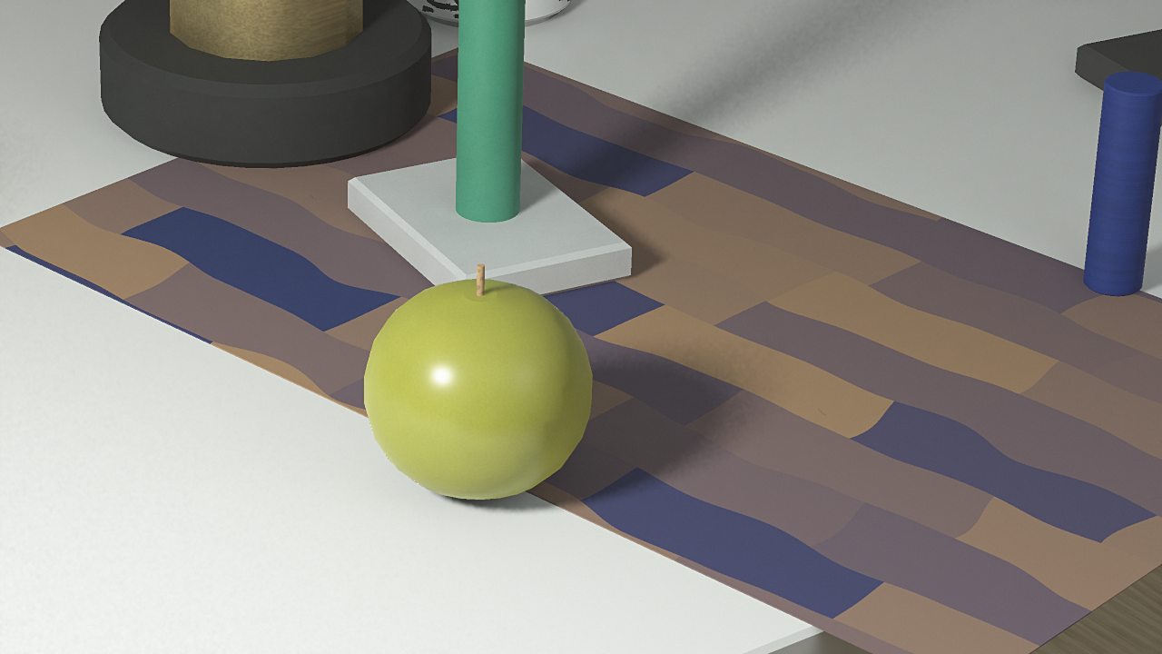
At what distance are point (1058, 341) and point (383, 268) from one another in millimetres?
245

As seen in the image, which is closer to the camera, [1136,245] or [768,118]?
[1136,245]

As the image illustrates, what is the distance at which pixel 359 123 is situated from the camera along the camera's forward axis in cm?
135.4

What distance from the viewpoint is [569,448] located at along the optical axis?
1114 mm

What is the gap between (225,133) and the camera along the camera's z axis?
4.403ft

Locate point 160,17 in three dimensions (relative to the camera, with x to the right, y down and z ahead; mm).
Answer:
(-167, -123, 1393)

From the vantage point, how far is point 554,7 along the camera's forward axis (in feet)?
4.896

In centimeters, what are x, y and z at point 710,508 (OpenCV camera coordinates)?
(4.2, 5.8, 112.9)

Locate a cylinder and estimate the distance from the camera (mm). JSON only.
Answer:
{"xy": [1123, 183], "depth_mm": 1255}

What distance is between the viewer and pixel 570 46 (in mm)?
1473

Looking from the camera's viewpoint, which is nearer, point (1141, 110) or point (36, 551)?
point (36, 551)

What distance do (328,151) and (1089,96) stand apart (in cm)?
32.1

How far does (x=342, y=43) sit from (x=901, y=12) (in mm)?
277

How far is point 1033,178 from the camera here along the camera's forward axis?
4.488 ft

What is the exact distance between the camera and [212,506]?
1.121 metres

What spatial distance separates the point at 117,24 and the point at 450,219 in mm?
189

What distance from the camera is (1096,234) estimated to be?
4.165 ft

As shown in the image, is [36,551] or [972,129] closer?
[36,551]
